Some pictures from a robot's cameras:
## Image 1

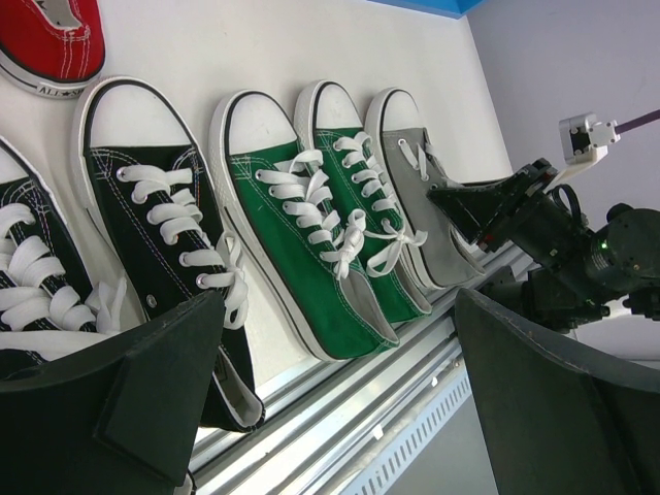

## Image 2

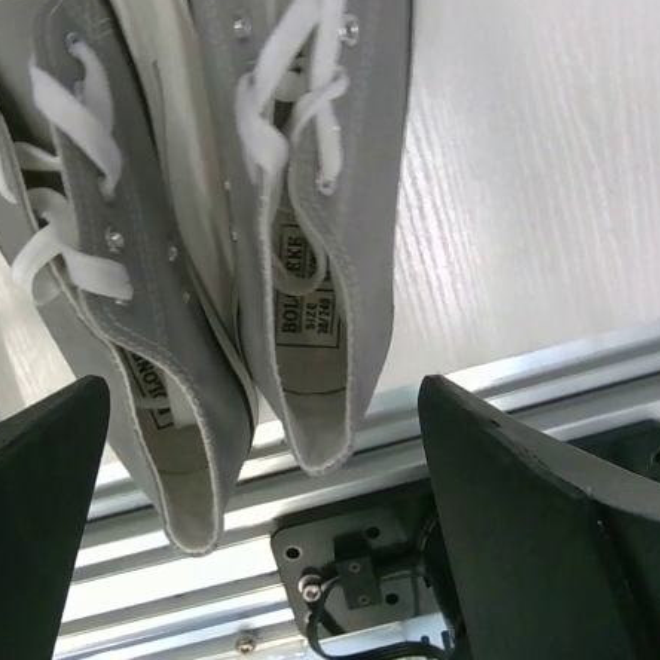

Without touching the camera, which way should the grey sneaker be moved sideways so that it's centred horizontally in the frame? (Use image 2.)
right
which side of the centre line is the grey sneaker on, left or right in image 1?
right
